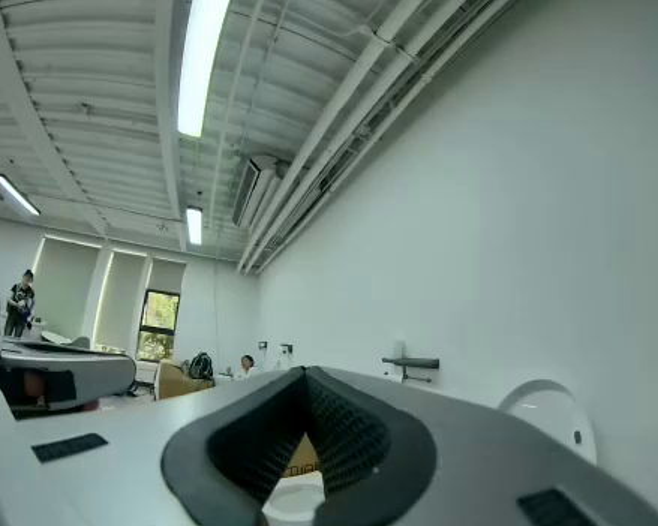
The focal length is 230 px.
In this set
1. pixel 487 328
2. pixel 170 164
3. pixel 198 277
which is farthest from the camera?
pixel 198 277

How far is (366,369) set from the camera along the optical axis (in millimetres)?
1528

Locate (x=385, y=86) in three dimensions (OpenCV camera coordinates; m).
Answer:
(0.405, -1.163, 1.260)

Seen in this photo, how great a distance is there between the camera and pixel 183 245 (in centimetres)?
397.0

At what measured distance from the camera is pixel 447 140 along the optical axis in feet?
3.977

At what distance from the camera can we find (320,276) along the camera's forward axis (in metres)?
2.413

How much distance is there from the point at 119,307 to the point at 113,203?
2.302 m

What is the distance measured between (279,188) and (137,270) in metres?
4.218

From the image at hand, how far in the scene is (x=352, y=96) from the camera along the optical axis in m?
1.703

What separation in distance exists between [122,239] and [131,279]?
0.927 m

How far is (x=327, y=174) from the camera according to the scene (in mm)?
2423

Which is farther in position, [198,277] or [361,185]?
[198,277]

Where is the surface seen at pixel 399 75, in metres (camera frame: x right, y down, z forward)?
(0.533, -1.315, 1.305)

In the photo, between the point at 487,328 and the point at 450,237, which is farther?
the point at 450,237

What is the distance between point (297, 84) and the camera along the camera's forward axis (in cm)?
159.5

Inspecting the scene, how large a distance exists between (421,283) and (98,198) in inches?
191.99

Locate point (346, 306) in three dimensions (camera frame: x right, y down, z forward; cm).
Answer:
(15.2, 36.3, 188.5)

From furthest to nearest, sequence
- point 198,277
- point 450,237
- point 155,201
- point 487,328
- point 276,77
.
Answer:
point 198,277
point 155,201
point 276,77
point 450,237
point 487,328

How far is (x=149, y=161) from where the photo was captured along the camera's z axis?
217.4 cm

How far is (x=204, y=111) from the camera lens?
1327 millimetres

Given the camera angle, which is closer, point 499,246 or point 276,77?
point 499,246

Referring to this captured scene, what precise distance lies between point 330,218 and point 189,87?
1766mm

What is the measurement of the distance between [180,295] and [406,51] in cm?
529.3
